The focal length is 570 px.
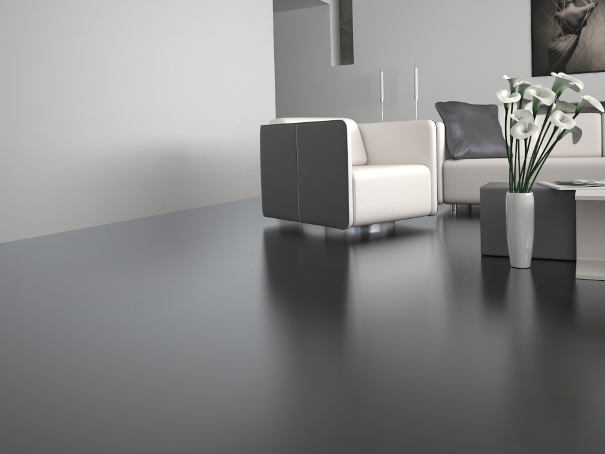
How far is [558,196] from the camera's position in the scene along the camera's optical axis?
2.47 m

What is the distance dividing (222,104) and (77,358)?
12.8 feet

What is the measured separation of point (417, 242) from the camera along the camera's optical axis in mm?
3051

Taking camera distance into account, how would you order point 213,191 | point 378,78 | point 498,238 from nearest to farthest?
point 498,238
point 213,191
point 378,78

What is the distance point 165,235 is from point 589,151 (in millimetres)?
3113

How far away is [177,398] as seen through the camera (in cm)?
129

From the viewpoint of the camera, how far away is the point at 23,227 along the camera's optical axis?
11.5 ft

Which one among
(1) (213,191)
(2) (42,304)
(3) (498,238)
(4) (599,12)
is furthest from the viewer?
(4) (599,12)

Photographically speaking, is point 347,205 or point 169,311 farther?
point 347,205

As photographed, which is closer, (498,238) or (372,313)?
(372,313)

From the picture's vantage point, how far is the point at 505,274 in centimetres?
231

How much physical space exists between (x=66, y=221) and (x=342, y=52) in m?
4.66

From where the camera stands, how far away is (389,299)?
6.56 ft

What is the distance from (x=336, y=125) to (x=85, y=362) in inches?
79.4

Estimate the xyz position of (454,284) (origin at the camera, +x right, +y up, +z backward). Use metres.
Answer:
(0.57, -0.21, -2.17)

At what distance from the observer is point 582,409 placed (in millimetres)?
1184

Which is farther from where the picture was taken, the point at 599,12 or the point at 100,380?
the point at 599,12

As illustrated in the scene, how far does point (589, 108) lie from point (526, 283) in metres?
4.75

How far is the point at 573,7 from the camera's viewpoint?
5726 mm

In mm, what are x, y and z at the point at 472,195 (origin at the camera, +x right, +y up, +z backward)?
(1218, 224, -4102)

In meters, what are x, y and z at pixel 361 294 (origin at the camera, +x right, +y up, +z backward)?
(0.21, -0.24, -2.07)

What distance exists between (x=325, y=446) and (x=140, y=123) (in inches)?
143

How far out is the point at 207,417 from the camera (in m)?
1.20
